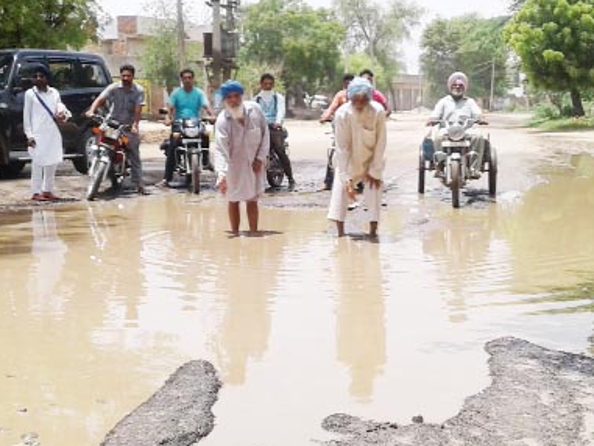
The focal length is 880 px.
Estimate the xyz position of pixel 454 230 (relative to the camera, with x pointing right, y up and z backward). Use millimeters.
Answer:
(1638, -73, -9194)

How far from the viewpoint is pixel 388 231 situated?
9.12m

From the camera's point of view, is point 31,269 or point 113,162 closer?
point 31,269

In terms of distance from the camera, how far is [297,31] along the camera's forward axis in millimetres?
66937

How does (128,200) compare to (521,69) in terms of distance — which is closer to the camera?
(128,200)

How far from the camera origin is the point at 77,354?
15.3 feet

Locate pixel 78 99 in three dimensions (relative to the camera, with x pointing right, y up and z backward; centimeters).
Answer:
(-358, 203, -1446)

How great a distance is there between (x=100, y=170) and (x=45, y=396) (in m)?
8.37

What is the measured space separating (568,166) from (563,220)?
319 inches

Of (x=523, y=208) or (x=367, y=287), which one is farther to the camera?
(x=523, y=208)

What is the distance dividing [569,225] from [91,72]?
881 cm

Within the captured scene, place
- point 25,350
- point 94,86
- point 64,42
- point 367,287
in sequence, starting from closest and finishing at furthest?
point 25,350, point 367,287, point 94,86, point 64,42

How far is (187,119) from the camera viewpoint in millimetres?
12724

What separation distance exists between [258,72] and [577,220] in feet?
175

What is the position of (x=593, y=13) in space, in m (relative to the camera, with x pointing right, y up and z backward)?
(10.77, 7.62, -32.07)

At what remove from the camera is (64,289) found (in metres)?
6.39

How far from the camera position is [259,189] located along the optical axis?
8957 mm

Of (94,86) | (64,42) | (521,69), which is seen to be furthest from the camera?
(521,69)

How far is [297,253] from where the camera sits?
310 inches

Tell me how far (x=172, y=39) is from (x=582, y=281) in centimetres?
5242

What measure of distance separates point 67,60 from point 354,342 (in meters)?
10.9

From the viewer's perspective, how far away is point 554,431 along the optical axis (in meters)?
3.55

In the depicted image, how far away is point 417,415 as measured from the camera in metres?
3.74
